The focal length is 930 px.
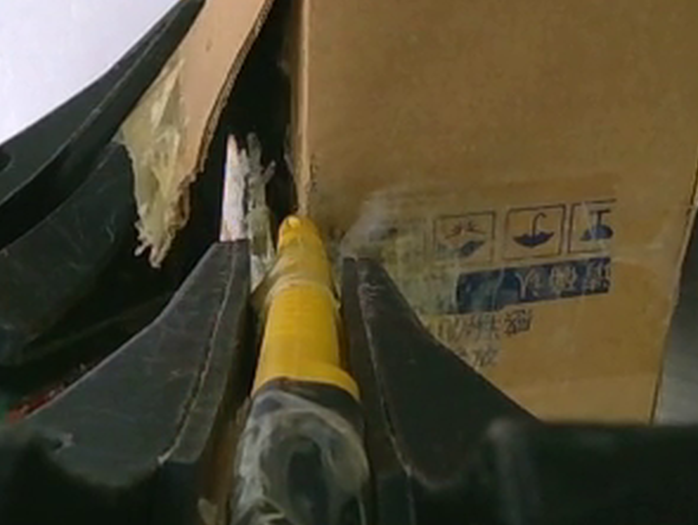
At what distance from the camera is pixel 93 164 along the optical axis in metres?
0.236

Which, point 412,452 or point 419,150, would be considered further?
point 419,150

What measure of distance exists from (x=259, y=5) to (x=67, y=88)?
2.172 ft

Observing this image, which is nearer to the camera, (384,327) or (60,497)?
(60,497)

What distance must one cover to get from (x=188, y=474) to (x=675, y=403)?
223mm

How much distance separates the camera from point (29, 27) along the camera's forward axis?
77.6cm

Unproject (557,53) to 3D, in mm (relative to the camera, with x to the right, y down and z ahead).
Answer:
(41, -41, 181)

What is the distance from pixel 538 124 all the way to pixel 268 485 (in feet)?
0.411

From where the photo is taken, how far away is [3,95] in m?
0.779

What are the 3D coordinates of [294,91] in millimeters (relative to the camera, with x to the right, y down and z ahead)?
(-10, -32, 173)

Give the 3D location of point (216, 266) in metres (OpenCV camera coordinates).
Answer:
(-0.019, 0.000, 0.132)

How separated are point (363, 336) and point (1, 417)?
125 mm

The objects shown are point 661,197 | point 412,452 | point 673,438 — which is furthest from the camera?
point 661,197

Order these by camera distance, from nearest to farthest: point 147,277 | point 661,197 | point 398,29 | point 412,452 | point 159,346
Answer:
point 412,452, point 159,346, point 398,29, point 661,197, point 147,277

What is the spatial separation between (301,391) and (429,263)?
110 millimetres

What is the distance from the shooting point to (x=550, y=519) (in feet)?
0.113

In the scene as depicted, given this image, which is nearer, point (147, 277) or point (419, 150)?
point (419, 150)

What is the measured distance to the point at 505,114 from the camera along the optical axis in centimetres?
18.3

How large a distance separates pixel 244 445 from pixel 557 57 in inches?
4.86

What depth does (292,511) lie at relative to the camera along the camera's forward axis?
0.079 metres

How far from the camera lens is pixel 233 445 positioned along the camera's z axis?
92 millimetres

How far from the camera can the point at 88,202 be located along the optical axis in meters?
0.227

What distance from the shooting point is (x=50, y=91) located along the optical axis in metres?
0.784
